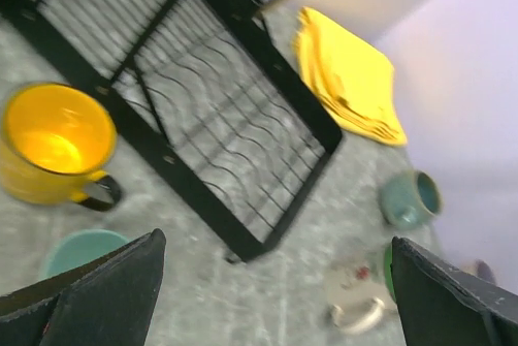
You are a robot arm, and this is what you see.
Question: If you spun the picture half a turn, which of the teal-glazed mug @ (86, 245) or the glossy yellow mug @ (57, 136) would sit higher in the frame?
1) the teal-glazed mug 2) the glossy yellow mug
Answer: 1)

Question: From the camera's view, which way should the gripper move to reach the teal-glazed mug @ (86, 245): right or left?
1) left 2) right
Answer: 1)

